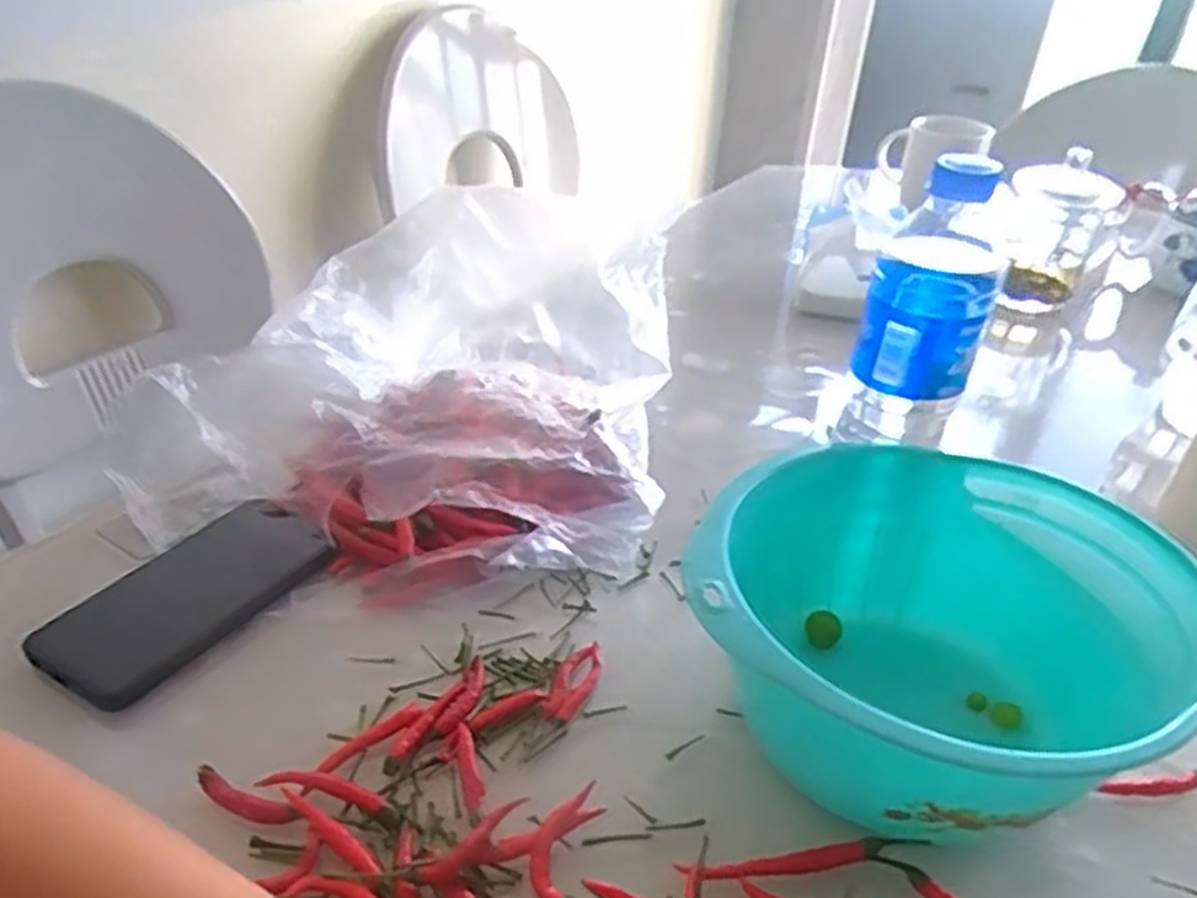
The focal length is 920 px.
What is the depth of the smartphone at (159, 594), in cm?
51.1
